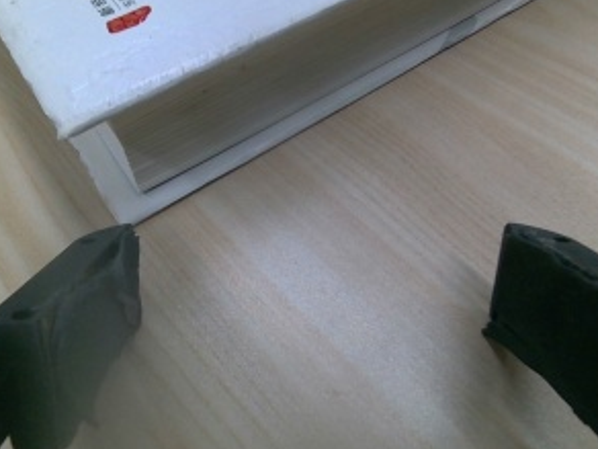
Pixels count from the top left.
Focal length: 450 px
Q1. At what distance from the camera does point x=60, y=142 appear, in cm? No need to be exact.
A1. 12

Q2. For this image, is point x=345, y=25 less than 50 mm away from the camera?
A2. No.

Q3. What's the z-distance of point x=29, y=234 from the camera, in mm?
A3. 109

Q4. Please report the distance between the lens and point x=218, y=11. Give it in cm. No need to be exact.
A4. 9

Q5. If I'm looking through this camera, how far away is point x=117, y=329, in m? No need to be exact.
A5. 0.08

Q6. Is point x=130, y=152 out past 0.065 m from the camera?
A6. Yes.

